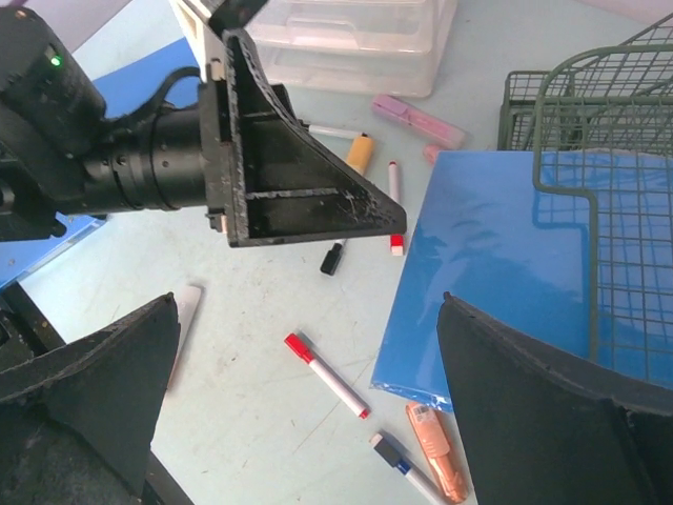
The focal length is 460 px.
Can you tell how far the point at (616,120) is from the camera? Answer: 48.3 centimetres
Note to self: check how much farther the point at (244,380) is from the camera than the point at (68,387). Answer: 36.7 centimetres
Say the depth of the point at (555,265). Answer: 24.3 centimetres
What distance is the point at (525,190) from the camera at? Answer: 26.8 centimetres
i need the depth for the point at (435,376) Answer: 23.4 centimetres
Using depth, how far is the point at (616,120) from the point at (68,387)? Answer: 55.2 centimetres
